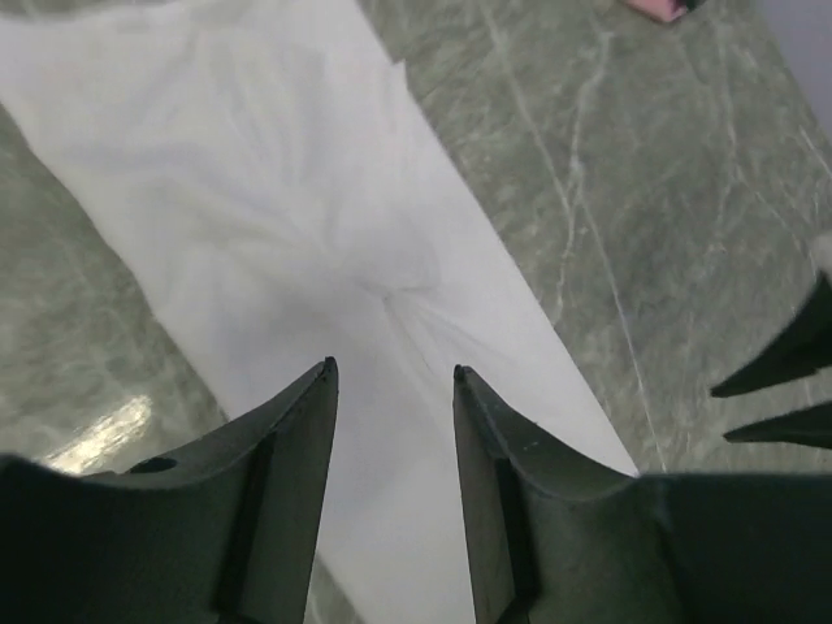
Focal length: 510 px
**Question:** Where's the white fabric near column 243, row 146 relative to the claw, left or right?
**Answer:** Left.

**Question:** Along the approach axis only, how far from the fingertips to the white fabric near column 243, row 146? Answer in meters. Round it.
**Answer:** Approximately 0.19 m.

